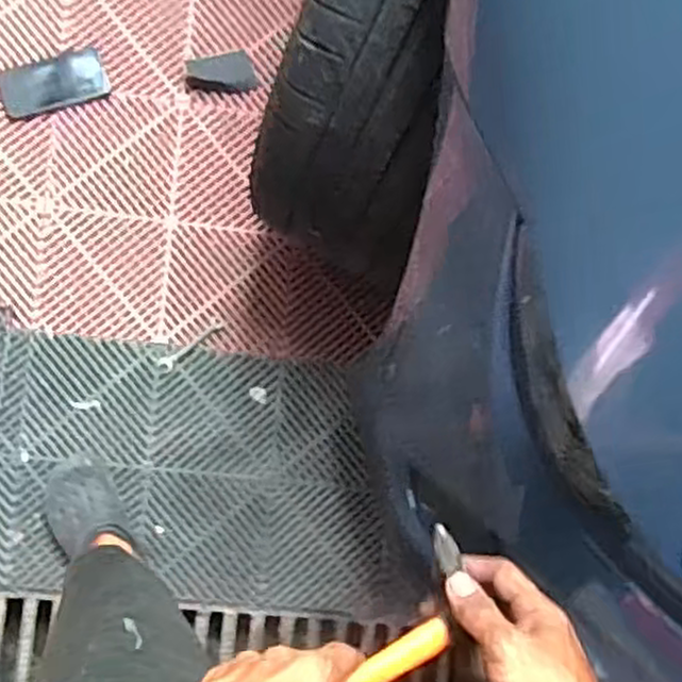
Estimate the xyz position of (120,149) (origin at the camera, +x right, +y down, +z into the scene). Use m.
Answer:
(-0.369, -0.309, 1.329)

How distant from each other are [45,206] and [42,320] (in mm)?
184

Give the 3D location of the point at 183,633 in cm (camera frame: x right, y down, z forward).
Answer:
(-14.1, 25.9, 67.5)

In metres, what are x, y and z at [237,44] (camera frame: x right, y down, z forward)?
(-0.184, -0.489, 1.404)

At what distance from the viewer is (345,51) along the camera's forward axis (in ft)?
2.710

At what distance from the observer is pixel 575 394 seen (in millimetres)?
674

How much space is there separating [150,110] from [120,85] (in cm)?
6.2

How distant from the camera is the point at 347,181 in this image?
906mm

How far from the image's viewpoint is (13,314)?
1233mm

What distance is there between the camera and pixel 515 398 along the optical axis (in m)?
0.711

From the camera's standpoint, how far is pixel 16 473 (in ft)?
3.903

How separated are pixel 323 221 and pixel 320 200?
36mm

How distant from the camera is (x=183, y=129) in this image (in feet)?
4.455

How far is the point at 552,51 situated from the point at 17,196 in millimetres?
914

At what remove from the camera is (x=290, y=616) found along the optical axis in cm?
125.8

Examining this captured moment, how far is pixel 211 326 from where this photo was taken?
1.301 metres

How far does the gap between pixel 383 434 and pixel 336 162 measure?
14.83 inches
